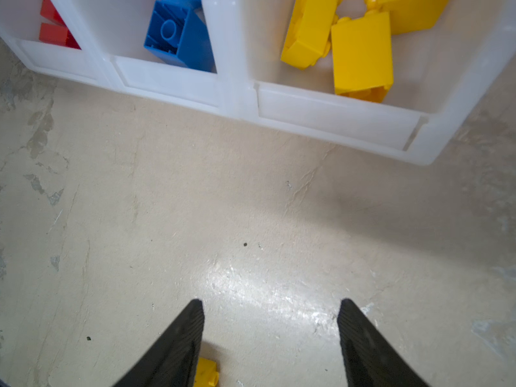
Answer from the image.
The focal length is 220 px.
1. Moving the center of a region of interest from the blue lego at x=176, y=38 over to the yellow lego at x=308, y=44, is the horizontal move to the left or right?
Right.
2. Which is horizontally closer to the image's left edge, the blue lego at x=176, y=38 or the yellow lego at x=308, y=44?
The blue lego.
